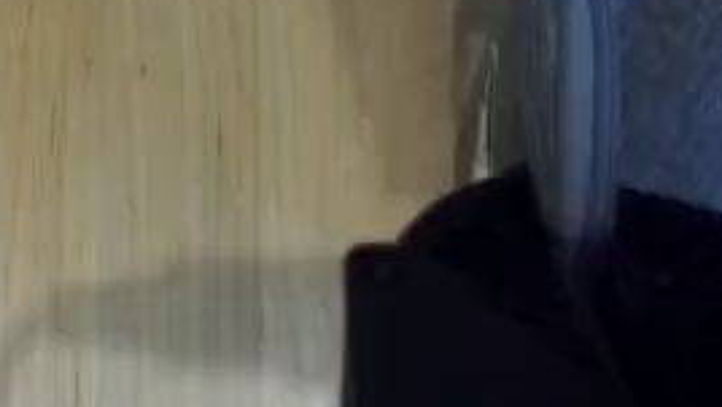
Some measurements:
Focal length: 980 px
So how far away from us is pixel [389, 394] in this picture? About 119 mm from the camera.
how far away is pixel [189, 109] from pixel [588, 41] About 156 mm.
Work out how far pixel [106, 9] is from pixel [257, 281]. About 94 mm.
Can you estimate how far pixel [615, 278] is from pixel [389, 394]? The distance is about 42 mm.
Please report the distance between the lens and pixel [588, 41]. Close to 152 mm.
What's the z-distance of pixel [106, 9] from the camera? Estimated at 289 mm.
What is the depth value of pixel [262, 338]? Roughly 271 mm from the viewpoint.
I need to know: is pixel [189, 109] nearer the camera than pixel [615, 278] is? No
